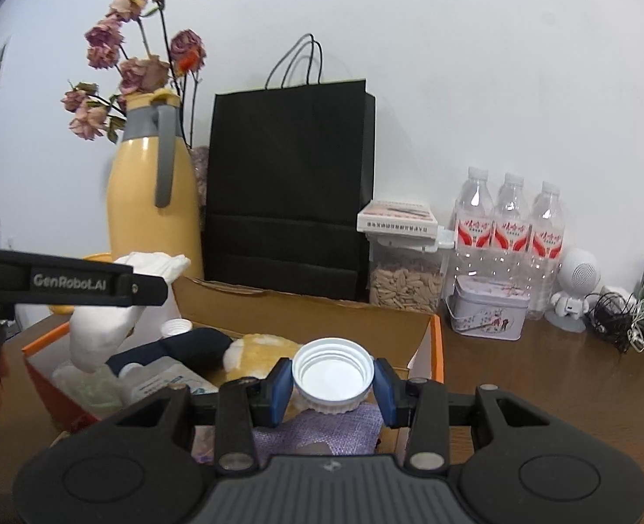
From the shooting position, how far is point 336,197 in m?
0.434

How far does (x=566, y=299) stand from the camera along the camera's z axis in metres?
0.429

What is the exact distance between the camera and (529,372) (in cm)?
31.5

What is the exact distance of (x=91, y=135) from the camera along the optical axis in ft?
1.389

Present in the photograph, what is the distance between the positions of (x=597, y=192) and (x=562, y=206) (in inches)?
3.37

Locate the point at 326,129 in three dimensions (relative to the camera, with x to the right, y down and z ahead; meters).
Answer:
(0.005, -0.180, 0.417)

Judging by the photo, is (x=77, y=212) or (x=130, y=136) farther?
(x=77, y=212)

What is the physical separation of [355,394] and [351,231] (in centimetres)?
32.5

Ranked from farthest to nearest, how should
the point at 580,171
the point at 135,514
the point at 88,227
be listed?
the point at 88,227
the point at 580,171
the point at 135,514

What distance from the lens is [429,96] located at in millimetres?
465

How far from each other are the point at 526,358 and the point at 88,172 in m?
1.072

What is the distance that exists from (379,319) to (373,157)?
0.279 metres

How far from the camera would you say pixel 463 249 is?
459 millimetres

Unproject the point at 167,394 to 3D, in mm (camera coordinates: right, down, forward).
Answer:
(-45, 37, 80)

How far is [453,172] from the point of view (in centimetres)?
48.7

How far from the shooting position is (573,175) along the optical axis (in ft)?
1.371

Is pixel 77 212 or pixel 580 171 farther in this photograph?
pixel 77 212

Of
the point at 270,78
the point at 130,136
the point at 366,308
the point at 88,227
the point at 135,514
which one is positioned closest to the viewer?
the point at 135,514

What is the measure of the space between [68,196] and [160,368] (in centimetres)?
90.5

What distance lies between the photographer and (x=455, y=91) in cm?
45.0

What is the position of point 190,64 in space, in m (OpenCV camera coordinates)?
(-0.168, -0.254, 0.333)

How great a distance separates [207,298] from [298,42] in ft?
1.539

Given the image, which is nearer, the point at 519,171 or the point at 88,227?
the point at 519,171
